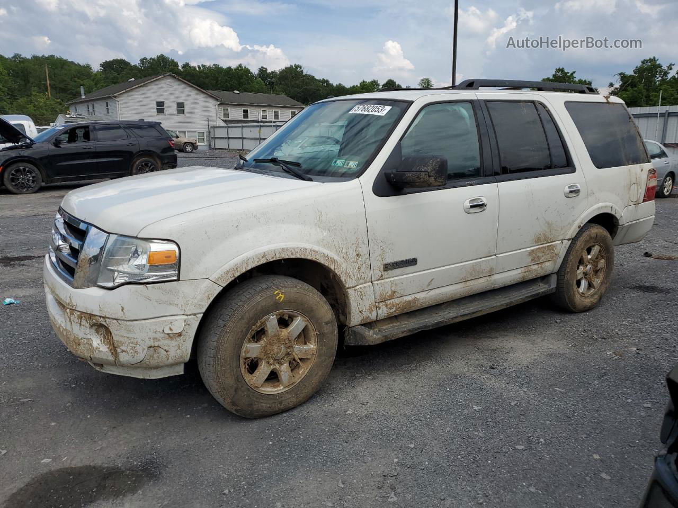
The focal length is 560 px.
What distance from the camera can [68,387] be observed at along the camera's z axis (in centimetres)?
381

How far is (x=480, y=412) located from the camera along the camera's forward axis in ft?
11.3

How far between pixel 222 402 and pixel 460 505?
4.61 ft

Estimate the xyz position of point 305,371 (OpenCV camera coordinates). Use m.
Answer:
(-0.20, 0.72, 3.46)

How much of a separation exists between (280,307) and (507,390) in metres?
1.65

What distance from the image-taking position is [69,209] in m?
3.57

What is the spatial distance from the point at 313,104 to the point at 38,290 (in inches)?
140

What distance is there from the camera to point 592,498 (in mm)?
2678

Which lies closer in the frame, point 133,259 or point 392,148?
point 133,259

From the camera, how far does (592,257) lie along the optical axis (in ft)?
16.8

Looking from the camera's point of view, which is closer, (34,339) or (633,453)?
(633,453)

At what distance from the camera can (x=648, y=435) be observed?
321cm

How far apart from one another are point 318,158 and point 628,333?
120 inches

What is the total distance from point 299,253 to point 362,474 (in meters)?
1.26

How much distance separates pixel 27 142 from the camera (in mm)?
14172

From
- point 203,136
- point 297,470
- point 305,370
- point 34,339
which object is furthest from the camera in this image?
point 203,136

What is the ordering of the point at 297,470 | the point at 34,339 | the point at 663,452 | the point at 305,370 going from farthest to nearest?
the point at 34,339 > the point at 305,370 > the point at 297,470 > the point at 663,452

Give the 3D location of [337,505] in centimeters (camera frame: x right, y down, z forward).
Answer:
(-1, 117, 263)

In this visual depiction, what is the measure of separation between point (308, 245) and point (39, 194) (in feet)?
43.6

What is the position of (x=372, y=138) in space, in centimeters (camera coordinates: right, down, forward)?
(23, -79, 385)

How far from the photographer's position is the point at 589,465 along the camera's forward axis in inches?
115

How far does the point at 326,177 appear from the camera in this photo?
3723 mm

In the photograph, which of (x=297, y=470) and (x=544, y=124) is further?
(x=544, y=124)
